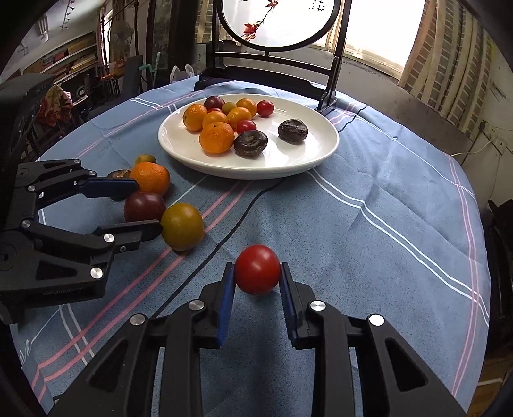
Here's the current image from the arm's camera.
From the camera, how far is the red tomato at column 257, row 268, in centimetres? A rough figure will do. 11 cm or so.
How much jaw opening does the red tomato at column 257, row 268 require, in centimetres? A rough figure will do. Probably around 3 cm.
